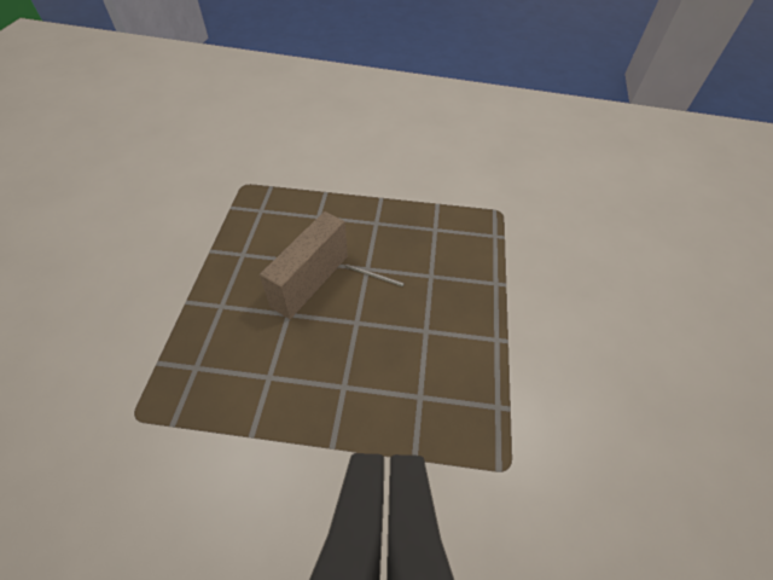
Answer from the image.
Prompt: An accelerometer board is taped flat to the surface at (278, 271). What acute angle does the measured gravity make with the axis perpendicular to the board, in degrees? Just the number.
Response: 0

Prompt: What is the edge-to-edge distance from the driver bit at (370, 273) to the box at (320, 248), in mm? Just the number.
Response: 5

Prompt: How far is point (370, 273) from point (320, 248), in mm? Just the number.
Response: 53

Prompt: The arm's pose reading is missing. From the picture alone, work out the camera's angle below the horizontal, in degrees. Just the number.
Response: 54

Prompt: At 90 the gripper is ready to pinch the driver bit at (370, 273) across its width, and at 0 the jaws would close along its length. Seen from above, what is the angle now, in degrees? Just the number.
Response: 20

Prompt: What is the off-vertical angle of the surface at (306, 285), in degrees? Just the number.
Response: 0

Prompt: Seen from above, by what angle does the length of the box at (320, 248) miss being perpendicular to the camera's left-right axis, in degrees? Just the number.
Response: 31

